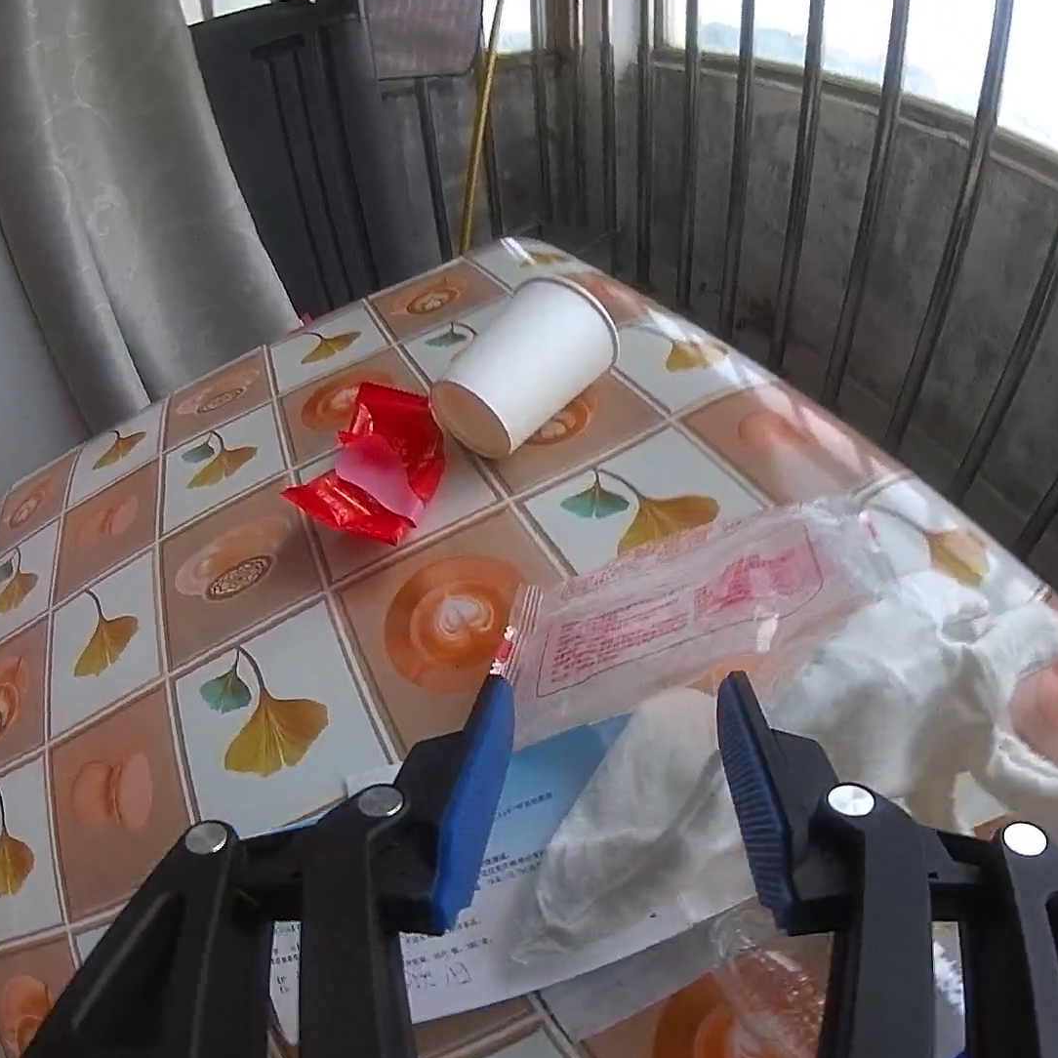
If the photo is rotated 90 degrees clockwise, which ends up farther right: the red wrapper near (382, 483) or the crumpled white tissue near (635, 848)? The red wrapper.
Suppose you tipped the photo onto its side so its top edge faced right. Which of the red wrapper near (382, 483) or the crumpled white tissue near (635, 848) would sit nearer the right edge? The red wrapper.
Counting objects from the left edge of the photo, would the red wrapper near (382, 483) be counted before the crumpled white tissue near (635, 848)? Yes.
